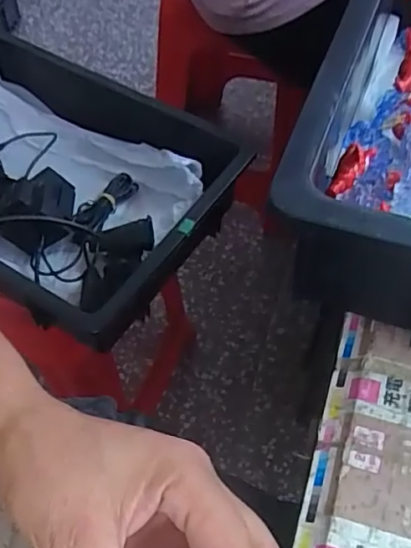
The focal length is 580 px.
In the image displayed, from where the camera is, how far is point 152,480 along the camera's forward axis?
8.20 inches

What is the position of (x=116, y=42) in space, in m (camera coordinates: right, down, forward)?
(-0.253, -0.644, 1.738)

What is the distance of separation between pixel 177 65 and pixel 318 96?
3.039 ft

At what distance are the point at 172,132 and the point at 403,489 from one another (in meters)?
0.558

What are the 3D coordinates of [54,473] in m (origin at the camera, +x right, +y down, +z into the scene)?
(-0.056, 0.074, 0.206)

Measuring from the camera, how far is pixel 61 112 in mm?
830

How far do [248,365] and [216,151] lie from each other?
507 mm

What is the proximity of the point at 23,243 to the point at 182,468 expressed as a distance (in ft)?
1.773

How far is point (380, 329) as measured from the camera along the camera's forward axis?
0.340 meters

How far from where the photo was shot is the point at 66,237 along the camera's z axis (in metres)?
0.691

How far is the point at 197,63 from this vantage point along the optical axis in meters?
1.147

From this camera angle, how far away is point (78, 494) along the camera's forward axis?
0.204 metres

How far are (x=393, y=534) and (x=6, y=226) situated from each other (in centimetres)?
56.4

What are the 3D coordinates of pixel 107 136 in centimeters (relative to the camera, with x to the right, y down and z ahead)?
(-13.0, -17.7, 79.1)

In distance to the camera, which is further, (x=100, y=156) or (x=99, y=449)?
(x=100, y=156)

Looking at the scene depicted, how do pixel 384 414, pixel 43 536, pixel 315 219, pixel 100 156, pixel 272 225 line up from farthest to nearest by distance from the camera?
1. pixel 272 225
2. pixel 100 156
3. pixel 384 414
4. pixel 315 219
5. pixel 43 536

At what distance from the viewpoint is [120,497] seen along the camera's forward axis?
0.679 feet

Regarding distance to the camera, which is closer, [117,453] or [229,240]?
[117,453]

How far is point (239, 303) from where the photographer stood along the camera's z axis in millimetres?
1203

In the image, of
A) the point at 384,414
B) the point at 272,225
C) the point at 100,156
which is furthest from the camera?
the point at 272,225

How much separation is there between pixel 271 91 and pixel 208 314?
64.2 centimetres

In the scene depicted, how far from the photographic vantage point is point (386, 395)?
315 mm

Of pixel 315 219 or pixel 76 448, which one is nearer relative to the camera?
pixel 76 448
